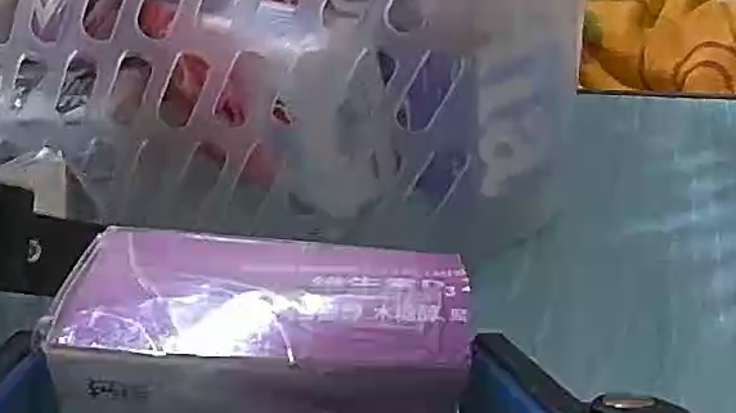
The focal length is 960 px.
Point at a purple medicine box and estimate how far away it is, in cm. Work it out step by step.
Location: (260, 380)
Endpoints: (46, 359), (461, 394)
Size in pixels = sqrt((461 - 46)**2 + (394 - 359)**2) = 416 px
Real size ~ 5.3 cm
Distance from the camera = focal length * real size / size in pixels = 960 * 5.3 / 416 = 12.2 cm
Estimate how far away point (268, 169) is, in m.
0.26
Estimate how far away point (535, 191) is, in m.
0.25
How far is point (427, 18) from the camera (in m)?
0.23
